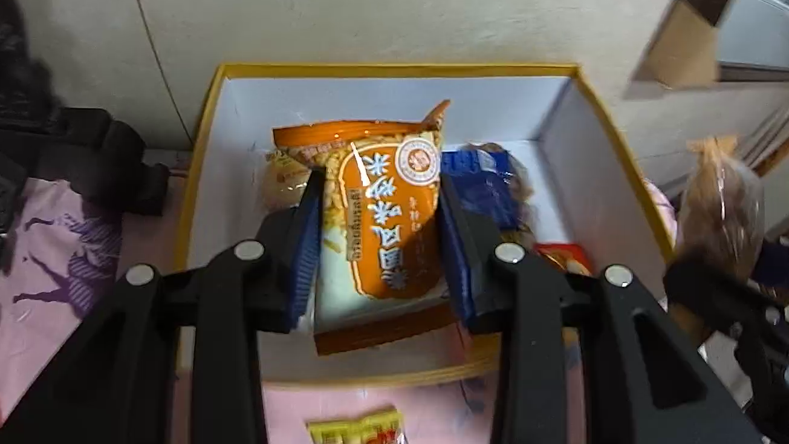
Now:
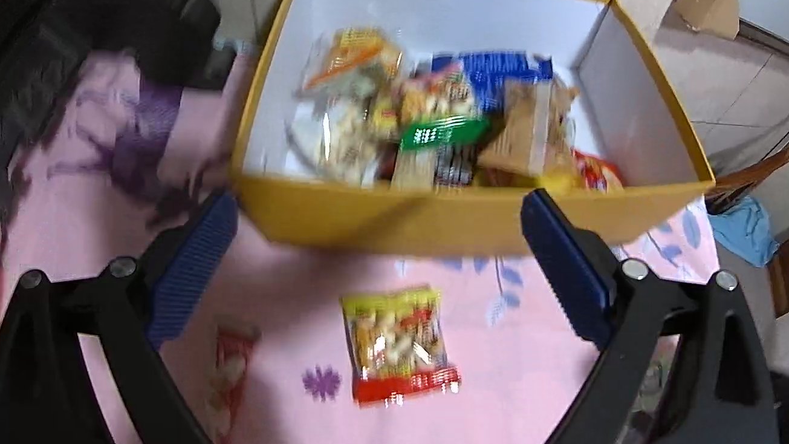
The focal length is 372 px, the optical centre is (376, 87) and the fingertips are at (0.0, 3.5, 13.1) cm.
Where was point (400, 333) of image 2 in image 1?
out of view
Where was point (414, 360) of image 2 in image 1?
out of view
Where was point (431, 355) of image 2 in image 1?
out of view
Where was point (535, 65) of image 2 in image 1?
[489, 161]
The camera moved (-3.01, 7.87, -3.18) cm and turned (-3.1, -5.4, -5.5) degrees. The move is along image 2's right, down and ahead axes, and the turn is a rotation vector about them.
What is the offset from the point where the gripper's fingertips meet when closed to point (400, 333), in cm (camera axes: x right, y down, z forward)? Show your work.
Match in image 1: out of view, so can't triangulate
Estimated depth ~ 20.8 cm
Right of the camera ~ 1.6 cm
Down from the camera ~ 16.4 cm
From the fingertips = (right, down, depth) - fingertips = (1.6, 16.4, 20.8) - (0.0, 3.5, 13.1) = (1.6, 12.9, 7.7) cm
Between the fingers? no
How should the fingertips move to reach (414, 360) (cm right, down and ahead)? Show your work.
Match in image 1: out of view, so can't triangulate
Estimated depth ~ 19.6 cm
Right of the camera ~ 2.5 cm
Down from the camera ~ 18.1 cm
From the fingertips = (right, down, depth) - fingertips = (2.5, 18.1, 19.6) - (0.0, 3.5, 13.1) = (2.5, 14.6, 6.5) cm
Between the fingers? no
